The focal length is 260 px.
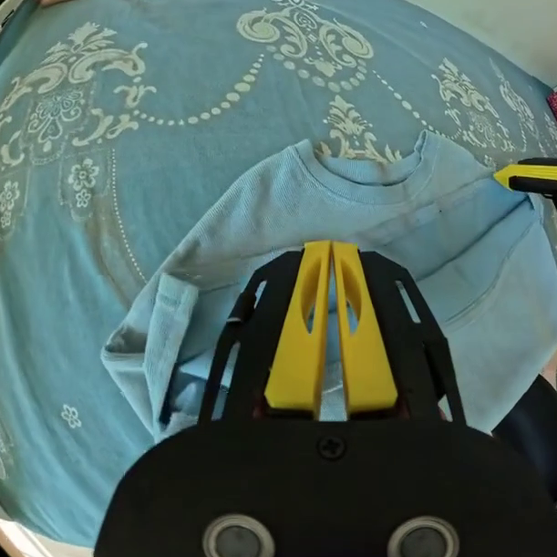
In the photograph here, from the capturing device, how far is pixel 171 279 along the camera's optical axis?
218 mm

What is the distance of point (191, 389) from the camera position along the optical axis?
203mm

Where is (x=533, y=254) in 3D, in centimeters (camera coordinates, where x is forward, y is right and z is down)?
(35.5, 52.7, -3.6)

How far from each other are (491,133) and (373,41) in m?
0.36

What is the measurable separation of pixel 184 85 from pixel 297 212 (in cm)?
23.4

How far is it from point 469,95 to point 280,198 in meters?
0.60

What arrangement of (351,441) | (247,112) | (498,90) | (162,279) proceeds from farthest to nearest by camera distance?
(498,90) → (247,112) → (162,279) → (351,441)

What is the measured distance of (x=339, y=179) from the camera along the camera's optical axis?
0.28 metres

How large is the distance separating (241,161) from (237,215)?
7.1 centimetres

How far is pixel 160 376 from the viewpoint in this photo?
0.20 meters

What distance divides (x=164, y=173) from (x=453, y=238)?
39.4cm

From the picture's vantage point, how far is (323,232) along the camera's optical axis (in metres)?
0.27

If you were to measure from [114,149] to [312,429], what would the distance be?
32.8cm

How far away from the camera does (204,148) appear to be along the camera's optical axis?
26.6 centimetres

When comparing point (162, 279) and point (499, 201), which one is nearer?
point (162, 279)

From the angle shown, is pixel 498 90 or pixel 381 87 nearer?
pixel 381 87

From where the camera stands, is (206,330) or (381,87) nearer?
(206,330)

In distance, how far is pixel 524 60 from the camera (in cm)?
53.9

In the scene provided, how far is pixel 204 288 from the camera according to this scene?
23.6cm

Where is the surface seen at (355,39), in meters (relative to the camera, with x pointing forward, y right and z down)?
(0.341, 0.124, -0.459)

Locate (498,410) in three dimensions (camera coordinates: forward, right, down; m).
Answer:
(0.260, 0.312, 0.213)

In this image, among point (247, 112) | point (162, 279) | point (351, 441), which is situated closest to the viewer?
point (351, 441)

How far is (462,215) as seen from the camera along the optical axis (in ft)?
1.09
